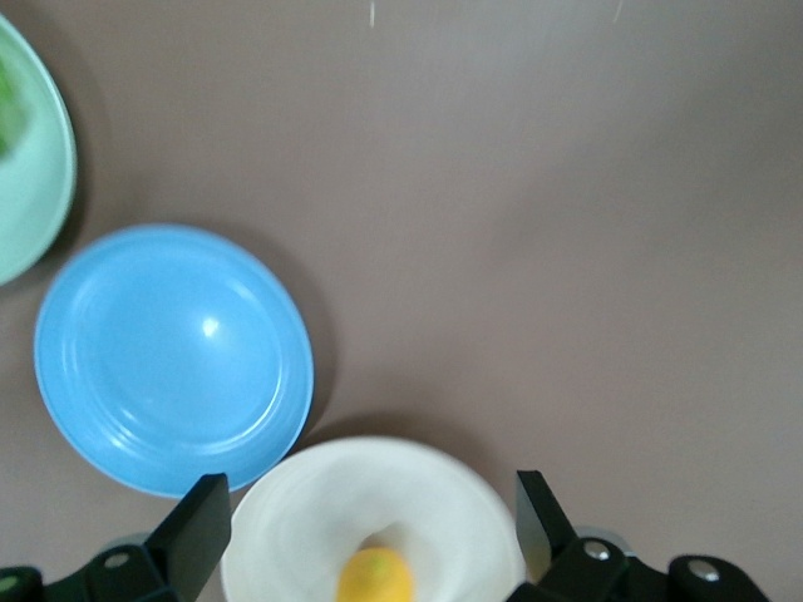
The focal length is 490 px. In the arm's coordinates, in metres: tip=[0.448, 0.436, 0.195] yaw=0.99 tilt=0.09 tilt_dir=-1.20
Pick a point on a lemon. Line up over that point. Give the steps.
Lemon: at (374, 576)
Where the gripper would land: (401, 334)
Offset right in the picture ~ -0.017 m
Offset up in the picture ~ -0.155 m
Picture right, in the arm's axes = (cos(yaw), sin(yaw)) = (cos(0.99), sin(0.99)) = (0.549, 0.836)
Picture up, in the arm's axes = (-sin(yaw), cos(yaw)) = (-0.836, 0.549)
Move = offset right * picture right + offset up * picture up = -0.017 * (0.549, 0.836) + (-0.155) * (-0.836, 0.549) = (0.120, -0.099) m
Goal = tip + move = (0.448, 0.436) + (0.120, -0.099) = (0.568, 0.337) m
Distance to move = sqrt(0.120**2 + (-0.099)**2) = 0.156 m
Already lined up (within 0.02 m)? 0.156 >= 0.02, so no
